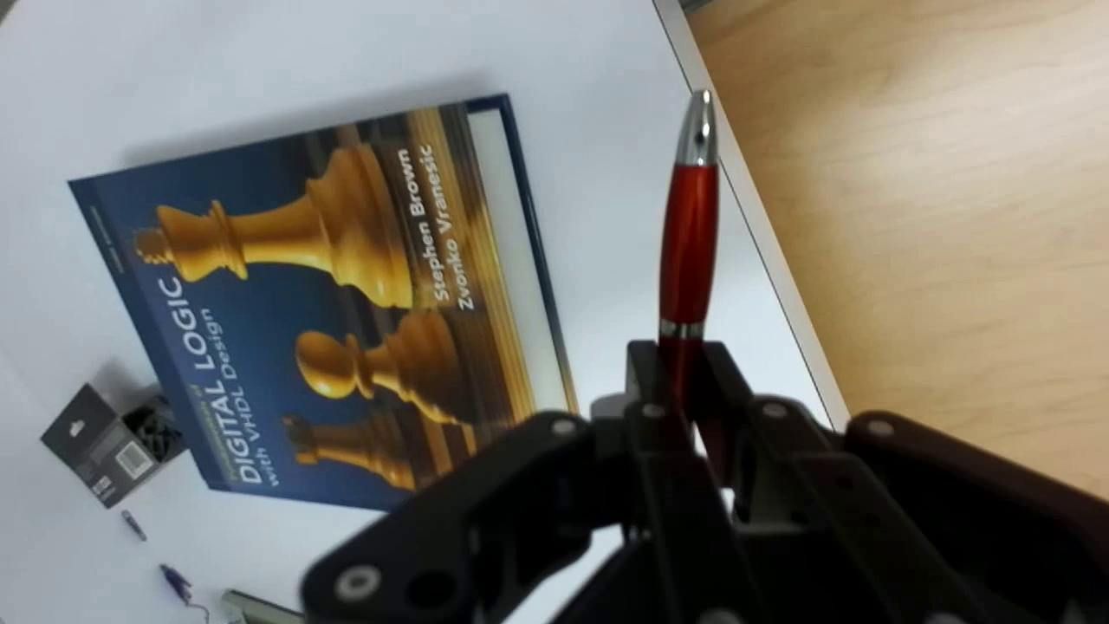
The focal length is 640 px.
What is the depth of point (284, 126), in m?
0.31
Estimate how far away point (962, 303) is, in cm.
36.6
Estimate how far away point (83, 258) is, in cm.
42.5
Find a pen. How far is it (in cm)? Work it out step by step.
Location: (695, 191)
Edge pixels: (662, 245), (715, 249)
Size in the image = sqrt((715 - 662)^2 + (249 - 245)^2) = 53 px
True size ≈ 1.2 cm
Depth = focal length * true size / size in the image = 640 * 1.2 / 53 = 14.5 cm
